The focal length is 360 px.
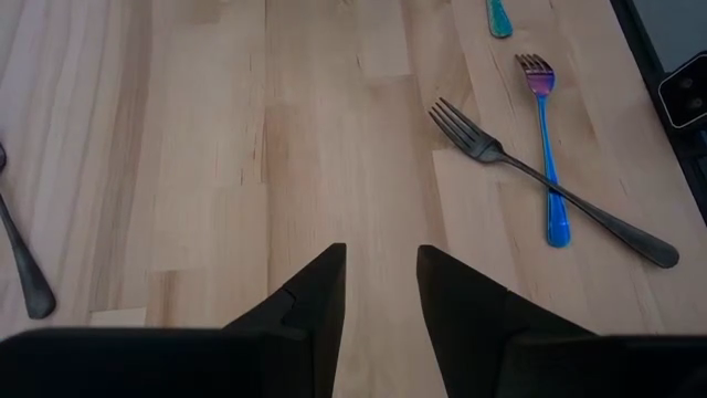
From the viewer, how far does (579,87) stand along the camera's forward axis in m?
0.312

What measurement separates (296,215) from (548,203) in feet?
0.653

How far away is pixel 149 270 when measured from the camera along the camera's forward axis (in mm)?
277

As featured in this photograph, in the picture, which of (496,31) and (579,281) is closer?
(579,281)

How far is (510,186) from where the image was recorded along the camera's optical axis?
0.286 meters

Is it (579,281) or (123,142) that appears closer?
(579,281)

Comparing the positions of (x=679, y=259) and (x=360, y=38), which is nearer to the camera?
(x=679, y=259)

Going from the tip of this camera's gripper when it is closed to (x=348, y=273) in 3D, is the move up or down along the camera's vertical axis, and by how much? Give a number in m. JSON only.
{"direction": "down", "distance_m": 0.035}

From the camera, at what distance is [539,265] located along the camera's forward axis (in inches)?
10.47

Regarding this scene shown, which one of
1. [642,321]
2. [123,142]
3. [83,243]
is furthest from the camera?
[123,142]

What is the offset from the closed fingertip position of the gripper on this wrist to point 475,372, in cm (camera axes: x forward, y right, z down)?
(-4.0, 1.3, 1.4)

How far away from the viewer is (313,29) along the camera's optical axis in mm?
345

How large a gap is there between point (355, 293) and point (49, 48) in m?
0.386

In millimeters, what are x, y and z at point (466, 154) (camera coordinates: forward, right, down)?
(296, 92, -40)

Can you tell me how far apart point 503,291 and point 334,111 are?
0.868 feet

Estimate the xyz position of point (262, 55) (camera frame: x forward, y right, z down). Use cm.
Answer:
(33.8, -8.9, -13.9)

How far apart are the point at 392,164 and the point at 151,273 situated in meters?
0.209

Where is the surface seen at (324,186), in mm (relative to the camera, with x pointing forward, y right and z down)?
(293, -26, -13)

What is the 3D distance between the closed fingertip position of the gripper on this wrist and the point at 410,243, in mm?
169

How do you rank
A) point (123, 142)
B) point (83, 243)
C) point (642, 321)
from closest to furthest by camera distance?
point (642, 321)
point (83, 243)
point (123, 142)

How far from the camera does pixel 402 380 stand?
0.805 ft

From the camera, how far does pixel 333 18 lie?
349mm

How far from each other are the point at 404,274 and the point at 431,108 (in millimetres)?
144

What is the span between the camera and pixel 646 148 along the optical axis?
29.2 cm

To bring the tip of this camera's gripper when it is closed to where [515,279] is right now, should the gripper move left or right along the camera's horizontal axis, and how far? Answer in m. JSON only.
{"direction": "right", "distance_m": 0.108}

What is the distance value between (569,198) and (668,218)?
78mm

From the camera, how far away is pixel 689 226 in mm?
271
